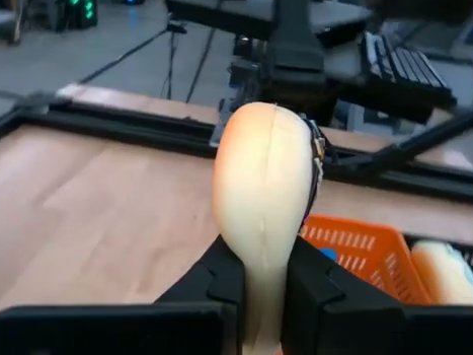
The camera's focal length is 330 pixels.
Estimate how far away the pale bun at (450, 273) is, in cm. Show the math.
Physical size ~ 3.4 cm
Endpoints: (425, 286), (468, 264)
Apparent size = sqrt((468 - 425)**2 + (286 - 264)**2) = 48 px
Distance = focal length * physical size / apparent size = 330 * 3.4 / 48 = 23.4 cm
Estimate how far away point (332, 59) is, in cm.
75.7
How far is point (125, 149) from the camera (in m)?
0.458
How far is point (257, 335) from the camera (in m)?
0.080
